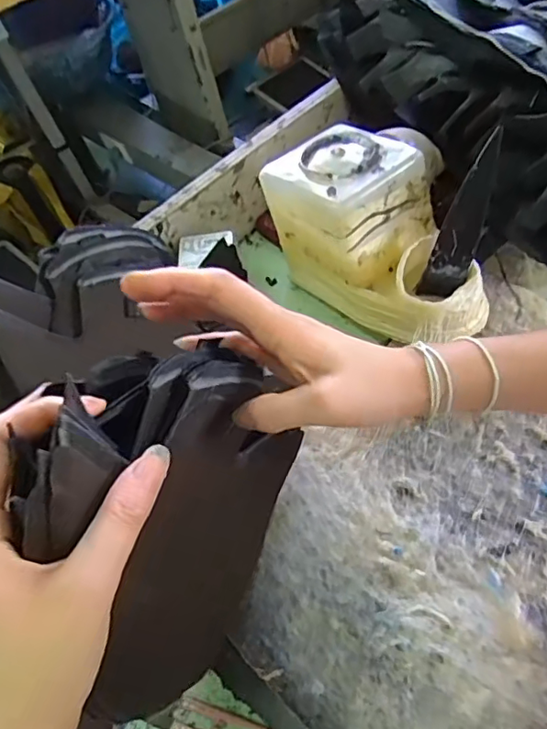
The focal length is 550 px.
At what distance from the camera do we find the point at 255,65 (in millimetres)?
2331

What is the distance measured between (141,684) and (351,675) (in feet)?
0.424

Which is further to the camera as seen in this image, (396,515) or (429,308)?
(429,308)

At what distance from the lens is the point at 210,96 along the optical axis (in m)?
1.776

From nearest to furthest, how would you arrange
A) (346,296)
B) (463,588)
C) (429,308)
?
(463,588)
(429,308)
(346,296)

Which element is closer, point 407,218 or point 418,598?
point 418,598

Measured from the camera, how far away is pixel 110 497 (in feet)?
0.754

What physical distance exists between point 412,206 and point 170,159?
1320 millimetres

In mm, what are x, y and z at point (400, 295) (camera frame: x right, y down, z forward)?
(109, -56, 445)

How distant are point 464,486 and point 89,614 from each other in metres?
0.269

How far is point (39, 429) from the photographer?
9.71 inches

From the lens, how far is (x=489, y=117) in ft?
1.690

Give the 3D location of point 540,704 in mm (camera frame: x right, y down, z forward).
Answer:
(161, 206, 295)

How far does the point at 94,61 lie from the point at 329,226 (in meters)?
1.992

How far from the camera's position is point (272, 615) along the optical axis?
360mm

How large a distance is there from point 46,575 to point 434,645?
0.235 metres

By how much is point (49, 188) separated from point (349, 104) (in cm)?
135.6

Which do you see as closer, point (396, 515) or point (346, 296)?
point (396, 515)

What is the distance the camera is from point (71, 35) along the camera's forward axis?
1.679 meters

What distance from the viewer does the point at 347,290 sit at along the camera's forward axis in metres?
0.485

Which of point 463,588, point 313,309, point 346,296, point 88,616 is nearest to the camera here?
point 88,616

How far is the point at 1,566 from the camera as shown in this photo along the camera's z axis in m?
0.215

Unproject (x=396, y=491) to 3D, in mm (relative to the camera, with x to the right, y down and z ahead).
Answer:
(94, 94, 387)
